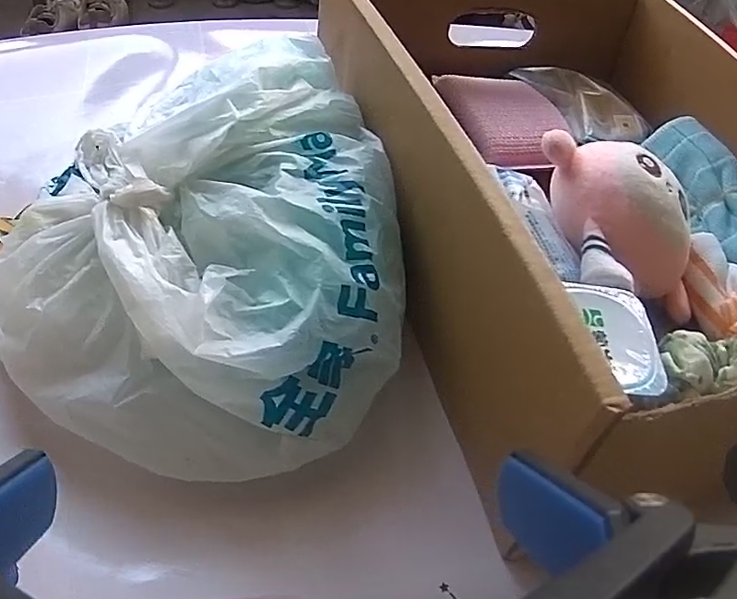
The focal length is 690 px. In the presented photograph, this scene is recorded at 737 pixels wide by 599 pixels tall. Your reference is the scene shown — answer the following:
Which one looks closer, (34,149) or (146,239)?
(146,239)

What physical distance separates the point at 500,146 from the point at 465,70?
0.367ft

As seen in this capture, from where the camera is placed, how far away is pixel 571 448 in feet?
0.746

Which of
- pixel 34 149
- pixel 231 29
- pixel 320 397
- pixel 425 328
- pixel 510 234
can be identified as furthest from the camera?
pixel 231 29

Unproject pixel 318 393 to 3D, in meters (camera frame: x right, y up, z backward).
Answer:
(-0.021, -0.039, -0.287)

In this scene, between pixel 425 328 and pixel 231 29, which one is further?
pixel 231 29

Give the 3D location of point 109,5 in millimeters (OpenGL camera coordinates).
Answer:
(-550, 646, -1326)

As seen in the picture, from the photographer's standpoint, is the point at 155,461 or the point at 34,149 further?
the point at 34,149

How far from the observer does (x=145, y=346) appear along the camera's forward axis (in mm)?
277

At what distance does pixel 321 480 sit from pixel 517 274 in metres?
0.132

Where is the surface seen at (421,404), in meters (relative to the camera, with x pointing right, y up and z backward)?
(0.026, -0.052, -0.338)

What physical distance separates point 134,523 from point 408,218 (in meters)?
0.197

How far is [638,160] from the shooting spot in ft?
1.195

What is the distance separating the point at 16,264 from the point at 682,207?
36.3 centimetres

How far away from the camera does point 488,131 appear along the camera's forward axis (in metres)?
0.459

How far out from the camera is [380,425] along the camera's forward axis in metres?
0.329

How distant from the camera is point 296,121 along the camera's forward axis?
0.337 metres

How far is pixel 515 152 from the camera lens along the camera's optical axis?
450 millimetres

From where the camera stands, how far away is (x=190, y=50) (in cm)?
54.5

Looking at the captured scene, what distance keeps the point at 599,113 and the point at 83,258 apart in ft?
1.246

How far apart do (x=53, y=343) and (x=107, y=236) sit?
5.6 centimetres

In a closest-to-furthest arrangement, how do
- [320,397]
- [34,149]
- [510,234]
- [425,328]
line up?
[510,234] < [320,397] < [425,328] < [34,149]

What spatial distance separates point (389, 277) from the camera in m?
0.310
